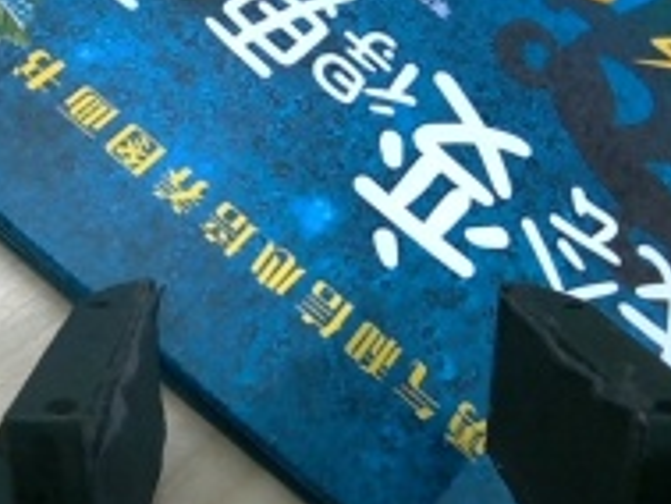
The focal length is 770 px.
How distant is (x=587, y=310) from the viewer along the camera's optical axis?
84mm

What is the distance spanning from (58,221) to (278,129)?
0.113 ft

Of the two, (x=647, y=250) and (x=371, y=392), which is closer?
(x=371, y=392)

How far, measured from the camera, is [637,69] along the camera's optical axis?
6.31 inches

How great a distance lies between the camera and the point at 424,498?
9.3 cm

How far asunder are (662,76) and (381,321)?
3.78 inches

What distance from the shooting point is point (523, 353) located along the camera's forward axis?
82 millimetres

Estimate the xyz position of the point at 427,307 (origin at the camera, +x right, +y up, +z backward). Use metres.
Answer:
(0.012, -0.008, -0.106)

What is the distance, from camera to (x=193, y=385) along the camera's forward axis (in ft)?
0.293

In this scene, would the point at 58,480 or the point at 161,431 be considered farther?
the point at 161,431

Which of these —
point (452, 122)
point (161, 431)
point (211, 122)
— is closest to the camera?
point (161, 431)

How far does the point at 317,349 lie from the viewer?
3.79 inches

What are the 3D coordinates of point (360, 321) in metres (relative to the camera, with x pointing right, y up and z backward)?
(0.003, -0.009, -0.101)

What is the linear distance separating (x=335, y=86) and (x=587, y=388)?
0.066 m

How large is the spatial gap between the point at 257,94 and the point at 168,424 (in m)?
0.050

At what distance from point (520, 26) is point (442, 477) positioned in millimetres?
93

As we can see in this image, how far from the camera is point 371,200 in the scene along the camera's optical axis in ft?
0.363

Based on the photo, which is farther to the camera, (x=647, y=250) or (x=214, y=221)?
(x=647, y=250)

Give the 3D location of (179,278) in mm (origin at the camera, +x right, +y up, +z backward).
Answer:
(-19, -3, -94)

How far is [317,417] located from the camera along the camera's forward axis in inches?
3.63

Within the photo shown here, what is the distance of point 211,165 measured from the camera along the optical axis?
0.103 m

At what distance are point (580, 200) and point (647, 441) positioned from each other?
0.070 metres

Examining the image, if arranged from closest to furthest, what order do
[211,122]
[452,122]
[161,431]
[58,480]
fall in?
1. [58,480]
2. [161,431]
3. [211,122]
4. [452,122]
